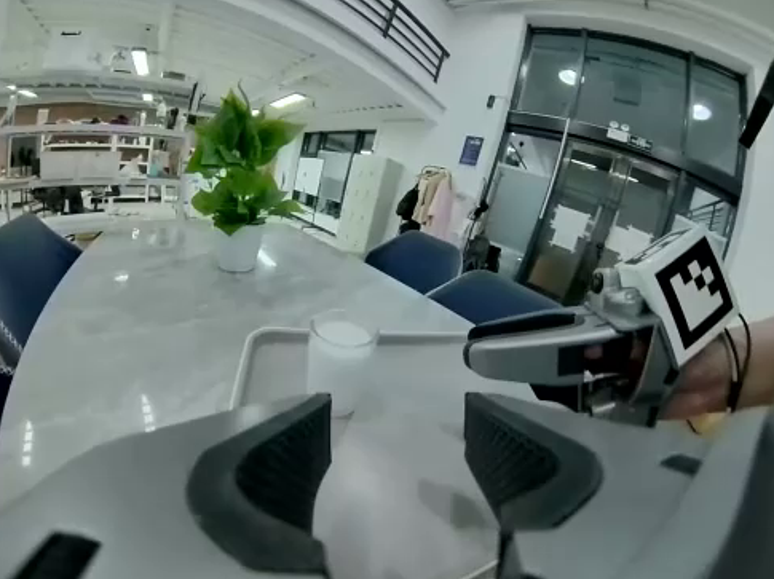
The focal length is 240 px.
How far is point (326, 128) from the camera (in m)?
5.322
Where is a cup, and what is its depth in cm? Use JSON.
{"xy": [340, 356], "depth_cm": 17.3}
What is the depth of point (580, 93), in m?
2.461
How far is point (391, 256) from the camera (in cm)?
97.8
